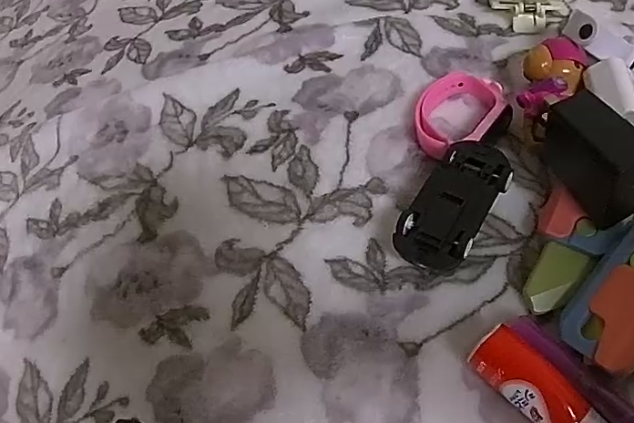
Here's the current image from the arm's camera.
Numbering them 1 and 2 from the right in this photo, which gets number 1, the black toy car located at (437, 229) or the black block located at (594, 150)? the black block
From the camera's angle, does the black toy car located at (437, 229) head right if it's pushed at the black block located at (594, 150)? yes
